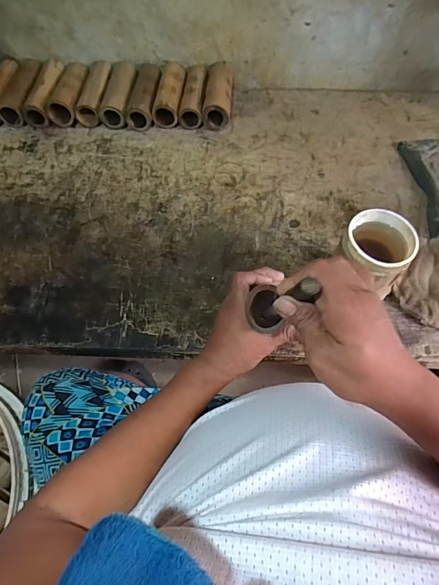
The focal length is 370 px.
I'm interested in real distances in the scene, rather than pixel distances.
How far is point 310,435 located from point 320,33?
83.8cm

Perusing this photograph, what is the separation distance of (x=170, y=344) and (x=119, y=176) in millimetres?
378

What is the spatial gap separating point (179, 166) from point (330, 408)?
0.579 m

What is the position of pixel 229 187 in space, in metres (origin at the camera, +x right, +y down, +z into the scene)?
(0.019, -0.206, 0.722)

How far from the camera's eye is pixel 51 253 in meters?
0.660

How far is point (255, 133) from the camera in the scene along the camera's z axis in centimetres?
80.5

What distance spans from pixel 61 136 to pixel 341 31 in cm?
64.4

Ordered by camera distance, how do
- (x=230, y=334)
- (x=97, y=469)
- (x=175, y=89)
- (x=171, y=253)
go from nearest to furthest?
(x=97, y=469) < (x=230, y=334) < (x=171, y=253) < (x=175, y=89)

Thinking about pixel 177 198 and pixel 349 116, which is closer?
pixel 177 198

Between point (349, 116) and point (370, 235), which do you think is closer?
point (370, 235)

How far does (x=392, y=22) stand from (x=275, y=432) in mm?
867

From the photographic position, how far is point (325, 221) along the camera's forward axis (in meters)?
0.675

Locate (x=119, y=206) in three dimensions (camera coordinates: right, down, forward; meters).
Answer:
(-0.192, -0.164, 0.705)

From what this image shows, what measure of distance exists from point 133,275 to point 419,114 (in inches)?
29.18

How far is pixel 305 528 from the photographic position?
25.5 cm

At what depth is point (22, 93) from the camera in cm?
80.9

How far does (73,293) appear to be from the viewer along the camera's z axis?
0.619 m

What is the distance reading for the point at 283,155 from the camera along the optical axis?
2.522ft

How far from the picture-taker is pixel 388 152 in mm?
775

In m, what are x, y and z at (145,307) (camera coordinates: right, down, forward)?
(-0.120, 0.025, 0.601)

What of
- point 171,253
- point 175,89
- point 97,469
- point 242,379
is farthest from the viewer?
point 242,379

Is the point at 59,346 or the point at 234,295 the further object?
the point at 59,346

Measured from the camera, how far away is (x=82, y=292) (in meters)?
0.620
